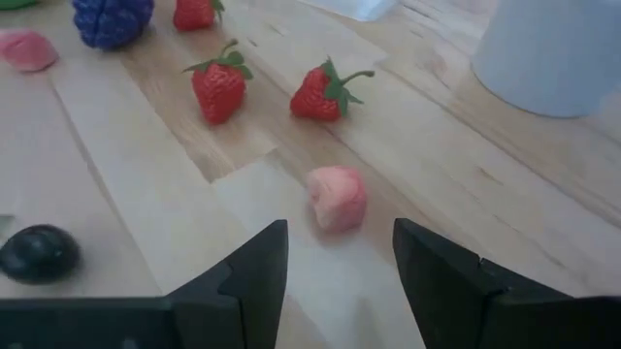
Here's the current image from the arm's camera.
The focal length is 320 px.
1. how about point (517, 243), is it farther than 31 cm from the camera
Nope.
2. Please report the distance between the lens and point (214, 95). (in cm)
18.5
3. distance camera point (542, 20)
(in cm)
18.9
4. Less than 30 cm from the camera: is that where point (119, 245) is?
Yep.
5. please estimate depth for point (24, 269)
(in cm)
12.1
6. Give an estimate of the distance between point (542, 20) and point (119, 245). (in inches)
10.4
